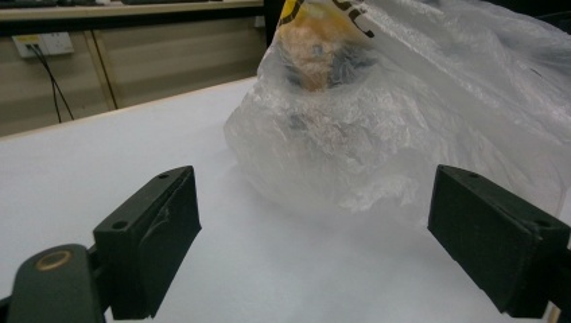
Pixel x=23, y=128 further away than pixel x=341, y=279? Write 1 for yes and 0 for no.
1
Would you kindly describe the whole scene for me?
A crumpled, translucent plastic bag with some yellow and black printing sits on a white tabletop, with something brownish showing through it. Two black gripper jaws are spread apart in the foreground. In the background there is a beige panel with a wall socket and cables on the left.
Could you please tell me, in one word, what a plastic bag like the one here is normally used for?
Carrying
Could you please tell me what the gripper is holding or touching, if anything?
Nothing; its jaws are open.
